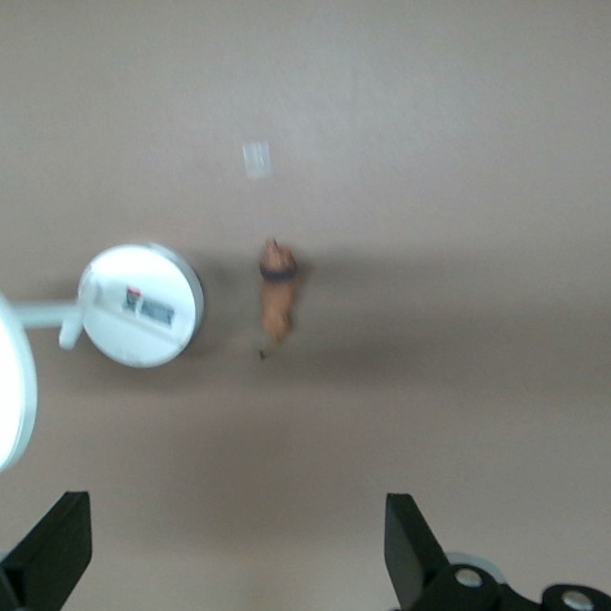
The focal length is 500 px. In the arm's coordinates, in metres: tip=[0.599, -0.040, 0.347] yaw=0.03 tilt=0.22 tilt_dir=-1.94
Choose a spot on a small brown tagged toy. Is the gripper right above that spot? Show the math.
Small brown tagged toy: at (277, 265)
Where the gripper would land: (287, 291)
Offset right in the picture ≈ -0.008 m
Offset up in the picture ≈ 0.026 m
Picture right, in the arm's axes = (cos(yaw), sin(yaw)) = (cos(0.03), sin(0.03)) = (1.000, 0.030)
Picture up, in the arm's axes = (-sin(yaw), cos(yaw)) = (-0.030, 1.000)
Move = offset right · picture right + offset up · picture up = -0.008 · (1.000, 0.030) + 0.026 · (-0.030, 1.000) = (-0.009, 0.026) m
Target = tip + move = (0.599, -0.040) + (-0.009, 0.026) = (0.590, -0.014) m
Length of the move = √((-0.009)² + 0.026²) = 0.028 m
Lined up (within 0.02 m)? 0.028 ≥ 0.02, so no
